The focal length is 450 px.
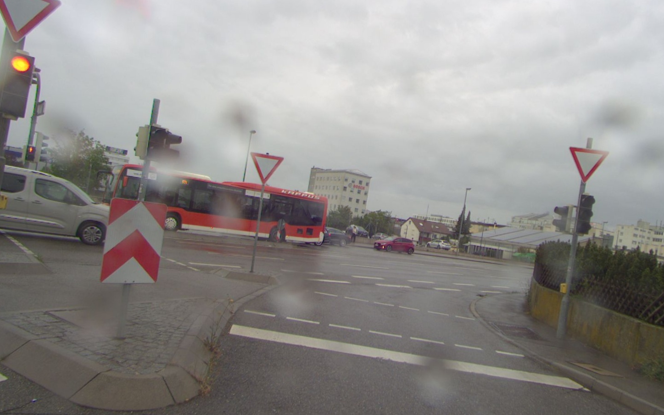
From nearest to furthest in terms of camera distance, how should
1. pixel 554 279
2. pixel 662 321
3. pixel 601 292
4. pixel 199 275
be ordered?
pixel 662 321 < pixel 601 292 < pixel 199 275 < pixel 554 279

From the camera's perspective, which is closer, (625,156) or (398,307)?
(625,156)

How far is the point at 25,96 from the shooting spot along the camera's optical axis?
6582 millimetres

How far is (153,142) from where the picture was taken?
8.48m

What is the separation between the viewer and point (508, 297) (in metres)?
17.3

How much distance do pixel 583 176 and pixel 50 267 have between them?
35.9 ft

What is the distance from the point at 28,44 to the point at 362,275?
12597 millimetres

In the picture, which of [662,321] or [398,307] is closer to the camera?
[662,321]

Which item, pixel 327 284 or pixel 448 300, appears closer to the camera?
pixel 327 284

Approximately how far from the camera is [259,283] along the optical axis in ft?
35.5

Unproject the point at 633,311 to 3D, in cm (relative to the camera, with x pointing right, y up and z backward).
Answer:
(552, -183, -775)

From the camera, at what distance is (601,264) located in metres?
9.55

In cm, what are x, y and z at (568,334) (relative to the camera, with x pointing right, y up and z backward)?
(541, -280, -981)

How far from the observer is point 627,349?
7.55 m

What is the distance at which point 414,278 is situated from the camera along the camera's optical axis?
64.4ft

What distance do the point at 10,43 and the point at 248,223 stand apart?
64.2 ft

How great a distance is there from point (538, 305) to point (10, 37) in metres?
12.3

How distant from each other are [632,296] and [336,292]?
22.0 ft

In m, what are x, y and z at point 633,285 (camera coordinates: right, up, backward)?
(5.73, -1.43, -8.07)

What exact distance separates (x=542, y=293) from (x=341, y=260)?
11.8m

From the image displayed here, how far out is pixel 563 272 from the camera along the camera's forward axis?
35.7ft

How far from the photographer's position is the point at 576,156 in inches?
371

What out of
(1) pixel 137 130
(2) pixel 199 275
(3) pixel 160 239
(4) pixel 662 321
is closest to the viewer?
(3) pixel 160 239
